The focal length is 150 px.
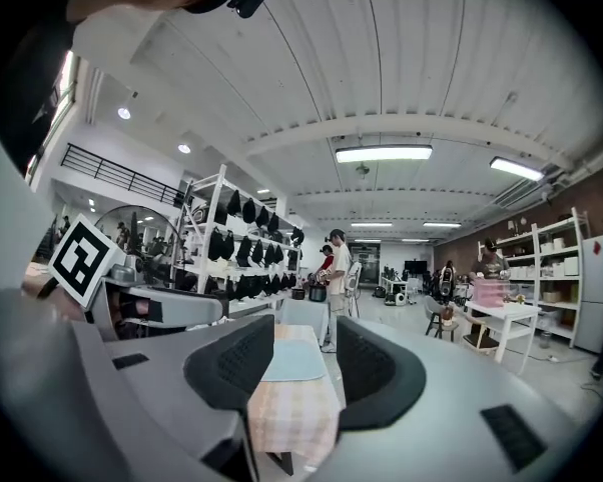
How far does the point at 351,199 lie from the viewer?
3460 mm

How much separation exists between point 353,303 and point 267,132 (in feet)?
8.597

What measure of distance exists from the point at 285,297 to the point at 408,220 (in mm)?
4528

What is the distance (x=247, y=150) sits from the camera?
203.3 cm

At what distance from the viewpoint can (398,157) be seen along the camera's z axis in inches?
60.48

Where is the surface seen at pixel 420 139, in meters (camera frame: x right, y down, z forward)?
(1.617, -1.396, 1.511)

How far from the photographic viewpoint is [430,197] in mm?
2832

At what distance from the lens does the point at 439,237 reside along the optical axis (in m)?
4.199

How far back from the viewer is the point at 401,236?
4.656 m

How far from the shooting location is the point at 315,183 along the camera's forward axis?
320.0 cm

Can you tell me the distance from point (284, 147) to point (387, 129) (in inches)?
58.05

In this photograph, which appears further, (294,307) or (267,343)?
(294,307)

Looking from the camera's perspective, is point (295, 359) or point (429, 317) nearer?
point (295, 359)

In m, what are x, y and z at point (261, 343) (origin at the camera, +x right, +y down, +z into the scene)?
(-0.025, 0.065, 0.084)

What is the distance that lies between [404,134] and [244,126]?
2.160 m

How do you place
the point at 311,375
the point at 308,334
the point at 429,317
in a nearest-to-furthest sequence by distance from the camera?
the point at 311,375, the point at 308,334, the point at 429,317

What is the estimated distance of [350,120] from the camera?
1.455 metres

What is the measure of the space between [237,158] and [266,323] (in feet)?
8.298

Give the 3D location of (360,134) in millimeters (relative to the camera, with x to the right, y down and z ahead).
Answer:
(680, -1246, 1485)

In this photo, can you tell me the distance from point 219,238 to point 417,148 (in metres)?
2.257

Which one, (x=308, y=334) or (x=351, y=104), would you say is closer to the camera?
(x=308, y=334)

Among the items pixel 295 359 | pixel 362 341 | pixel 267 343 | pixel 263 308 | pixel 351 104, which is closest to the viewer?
pixel 362 341

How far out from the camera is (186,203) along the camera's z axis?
4.690 feet
